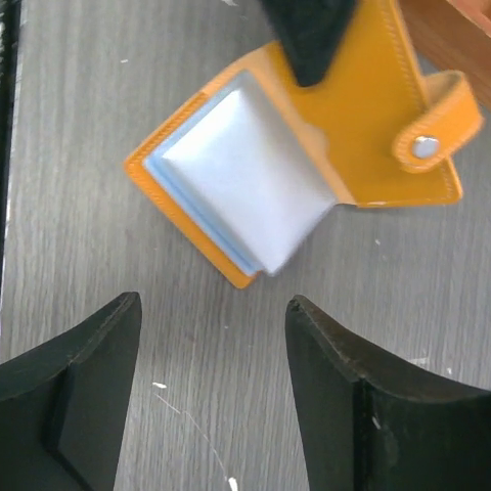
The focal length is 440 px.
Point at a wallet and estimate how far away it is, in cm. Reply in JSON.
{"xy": [292, 142], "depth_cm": 22.4}
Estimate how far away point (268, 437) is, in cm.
28.3
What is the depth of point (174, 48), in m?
0.26
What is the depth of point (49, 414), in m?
0.07
